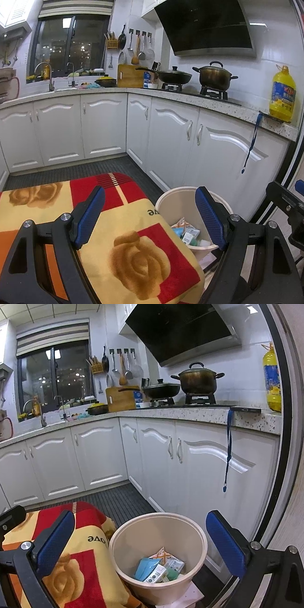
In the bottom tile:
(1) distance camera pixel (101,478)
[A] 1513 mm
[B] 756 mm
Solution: [A] 1513 mm
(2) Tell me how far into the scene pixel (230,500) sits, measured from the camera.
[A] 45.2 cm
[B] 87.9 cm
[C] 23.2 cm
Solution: [A] 45.2 cm
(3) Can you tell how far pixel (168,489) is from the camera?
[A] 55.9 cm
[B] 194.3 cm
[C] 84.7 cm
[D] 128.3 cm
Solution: [C] 84.7 cm
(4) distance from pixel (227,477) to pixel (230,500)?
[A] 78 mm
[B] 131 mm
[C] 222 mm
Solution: [A] 78 mm
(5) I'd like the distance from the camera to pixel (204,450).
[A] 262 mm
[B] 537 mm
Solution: [B] 537 mm
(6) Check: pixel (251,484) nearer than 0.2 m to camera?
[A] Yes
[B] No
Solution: [B] No
